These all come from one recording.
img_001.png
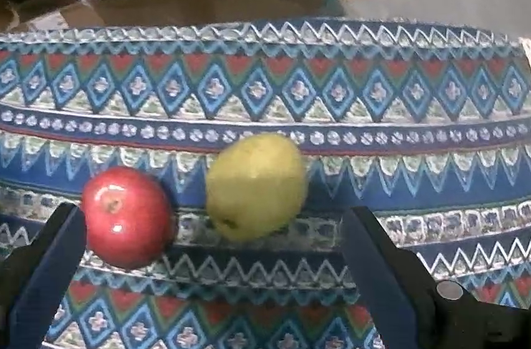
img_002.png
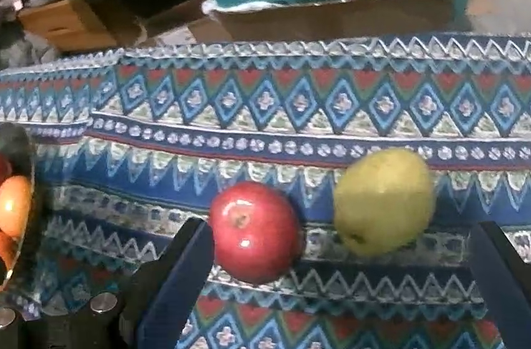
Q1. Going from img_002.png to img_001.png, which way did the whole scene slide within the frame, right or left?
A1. Left

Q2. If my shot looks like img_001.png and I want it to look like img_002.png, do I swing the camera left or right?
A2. Left

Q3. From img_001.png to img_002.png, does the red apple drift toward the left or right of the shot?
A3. Right

